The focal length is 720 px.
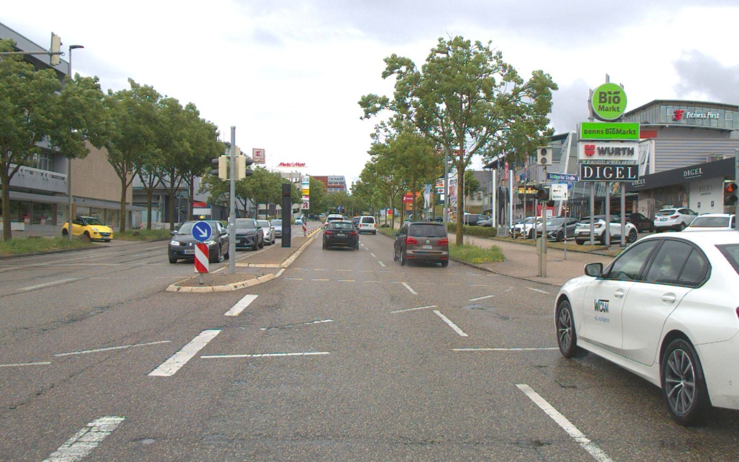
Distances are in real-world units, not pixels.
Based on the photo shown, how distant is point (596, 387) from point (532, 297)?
9.01m

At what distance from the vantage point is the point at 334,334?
32.2 ft

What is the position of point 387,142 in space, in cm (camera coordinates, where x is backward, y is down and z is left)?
(-5497, -642, -135)

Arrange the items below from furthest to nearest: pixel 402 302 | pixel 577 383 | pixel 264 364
pixel 402 302, pixel 264 364, pixel 577 383

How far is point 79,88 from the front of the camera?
3448 cm

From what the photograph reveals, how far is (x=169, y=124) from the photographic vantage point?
52646mm

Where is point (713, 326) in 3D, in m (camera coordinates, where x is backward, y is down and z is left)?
(-5.21, 0.65, -2.48)

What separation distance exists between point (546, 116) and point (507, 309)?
23.0 meters

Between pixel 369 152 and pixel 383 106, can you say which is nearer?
pixel 383 106

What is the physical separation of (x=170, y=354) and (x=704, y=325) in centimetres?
563

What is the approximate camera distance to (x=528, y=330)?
10487mm

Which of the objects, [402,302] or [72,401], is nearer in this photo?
[72,401]

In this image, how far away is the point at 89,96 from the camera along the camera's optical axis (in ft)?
112

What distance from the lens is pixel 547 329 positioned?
1062 cm

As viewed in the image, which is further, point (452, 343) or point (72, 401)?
point (452, 343)

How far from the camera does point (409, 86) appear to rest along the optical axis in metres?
33.4

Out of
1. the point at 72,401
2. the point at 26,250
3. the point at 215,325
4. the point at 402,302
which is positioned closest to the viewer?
the point at 72,401

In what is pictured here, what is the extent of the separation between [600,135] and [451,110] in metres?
8.30

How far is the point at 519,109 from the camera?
32861 mm

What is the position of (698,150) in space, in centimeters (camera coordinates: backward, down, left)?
(-6566, -696, -3004)

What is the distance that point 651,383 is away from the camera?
270 inches

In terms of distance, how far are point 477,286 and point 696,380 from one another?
12.9 m

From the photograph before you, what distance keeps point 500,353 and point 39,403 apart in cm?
502
